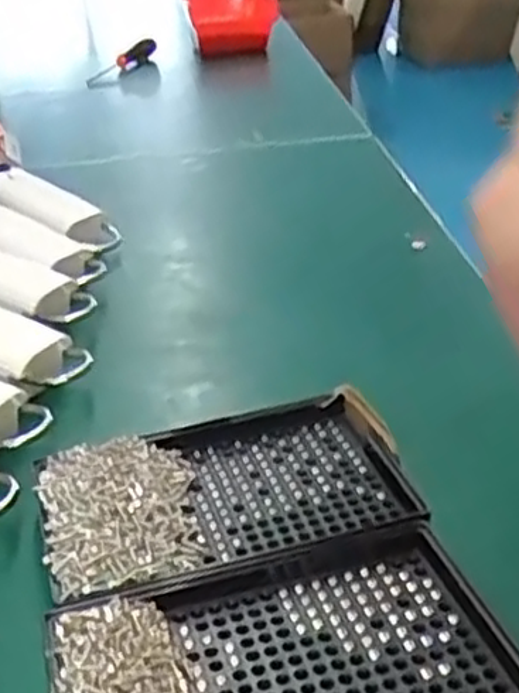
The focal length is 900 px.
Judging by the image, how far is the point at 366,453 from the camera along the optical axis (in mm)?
365

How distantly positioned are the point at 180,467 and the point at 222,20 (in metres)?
0.944

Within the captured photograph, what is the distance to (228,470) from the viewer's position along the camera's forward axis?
0.361 meters

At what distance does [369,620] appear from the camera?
287 millimetres

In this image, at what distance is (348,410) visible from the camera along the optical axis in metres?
0.385

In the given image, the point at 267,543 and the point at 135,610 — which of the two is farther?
the point at 267,543

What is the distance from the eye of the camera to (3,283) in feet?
1.650

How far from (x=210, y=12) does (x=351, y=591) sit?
3.348ft

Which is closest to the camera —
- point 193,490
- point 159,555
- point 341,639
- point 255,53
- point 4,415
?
point 341,639

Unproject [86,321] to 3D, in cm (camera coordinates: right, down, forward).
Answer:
(-9.5, -1.3, 49.8)

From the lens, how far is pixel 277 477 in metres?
0.355

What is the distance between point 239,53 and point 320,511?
3.142 ft

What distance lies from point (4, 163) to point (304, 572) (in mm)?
454

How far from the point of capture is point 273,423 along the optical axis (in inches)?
15.05

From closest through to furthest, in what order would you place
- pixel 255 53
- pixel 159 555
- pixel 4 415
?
pixel 159 555 → pixel 4 415 → pixel 255 53

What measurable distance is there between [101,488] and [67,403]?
0.391 feet

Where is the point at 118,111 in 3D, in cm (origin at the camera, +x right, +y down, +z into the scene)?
(-17.2, -28.3, 110.9)

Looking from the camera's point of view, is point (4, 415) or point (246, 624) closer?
point (246, 624)

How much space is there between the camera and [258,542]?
32.2 cm

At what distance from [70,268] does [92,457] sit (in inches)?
8.62

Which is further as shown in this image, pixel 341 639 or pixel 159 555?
pixel 159 555

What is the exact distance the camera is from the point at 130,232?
2.066 ft

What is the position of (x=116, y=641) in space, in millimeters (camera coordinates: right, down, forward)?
(-44, 90, 268)
